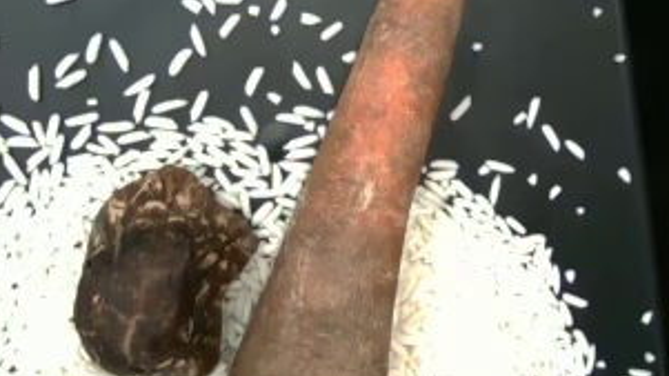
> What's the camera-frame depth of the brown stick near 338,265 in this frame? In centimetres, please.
Depth: 12.4 centimetres.
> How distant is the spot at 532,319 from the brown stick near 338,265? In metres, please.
About 0.065 metres apart.
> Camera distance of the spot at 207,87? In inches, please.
The camera is 6.0 inches from the spot at 207,87.
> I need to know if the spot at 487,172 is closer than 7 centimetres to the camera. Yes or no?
no
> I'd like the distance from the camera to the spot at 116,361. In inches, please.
Close to 5.3 inches.
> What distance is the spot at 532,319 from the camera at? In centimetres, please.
Maybe 16.6 centimetres.
